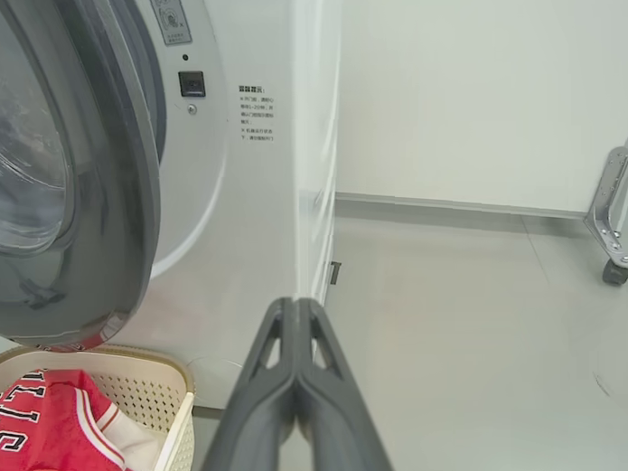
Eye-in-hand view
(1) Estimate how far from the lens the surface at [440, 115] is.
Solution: Depth: 95.8 centimetres.
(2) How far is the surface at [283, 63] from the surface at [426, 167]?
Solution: Close to 73.1 centimetres.
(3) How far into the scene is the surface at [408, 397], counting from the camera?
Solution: Maybe 66.9 centimetres.
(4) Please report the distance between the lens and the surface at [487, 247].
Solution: Approximately 103.4 centimetres.
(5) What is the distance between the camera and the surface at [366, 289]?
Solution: Looks like 89.3 centimetres.
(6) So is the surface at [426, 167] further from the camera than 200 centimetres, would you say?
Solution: No
